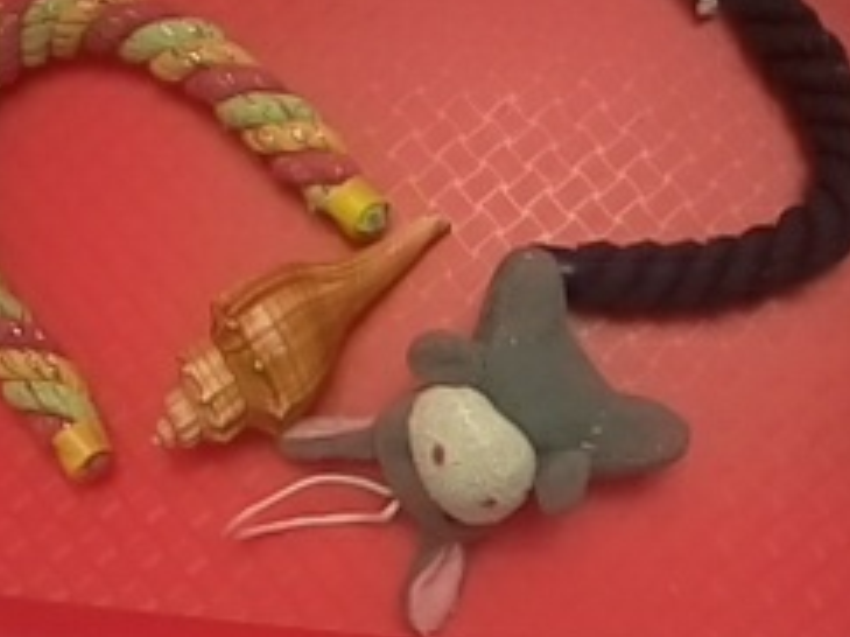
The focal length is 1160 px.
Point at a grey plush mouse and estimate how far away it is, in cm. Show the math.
Position in the image: (512, 425)
Edge pixels: (373, 520), (589, 360)
Apparent size = √((589 - 373)² + (520 - 360)²) = 269 px
Physical size ≈ 6.6 cm
Depth = focal length × physical size / apparent size = 1160 × 6.6 / 269 = 28.5 cm
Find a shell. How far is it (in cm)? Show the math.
Position in the image: (257, 372)
Edge pixels: (242, 285), (333, 356)
Apparent size = √((333 - 242)² + (356 - 285)²) = 115 px
Physical size ≈ 2.7 cm
Depth = focal length × physical size / apparent size = 1160 × 2.7 / 115 = 27.2 cm
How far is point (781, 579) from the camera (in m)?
0.286
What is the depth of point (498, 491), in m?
0.258
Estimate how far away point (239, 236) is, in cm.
29.3
